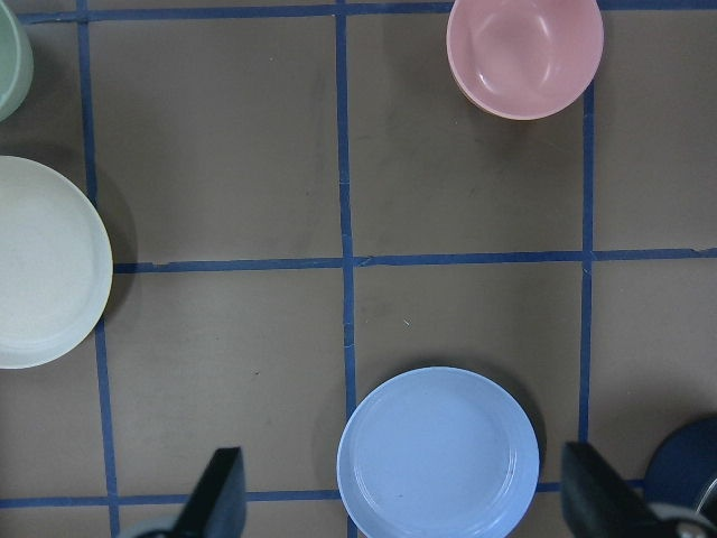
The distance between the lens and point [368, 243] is 51 centimetres.
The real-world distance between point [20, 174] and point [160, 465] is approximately 31 centimetres.
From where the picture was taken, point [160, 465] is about 53 centimetres away.
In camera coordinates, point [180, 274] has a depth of 51 centimetres.
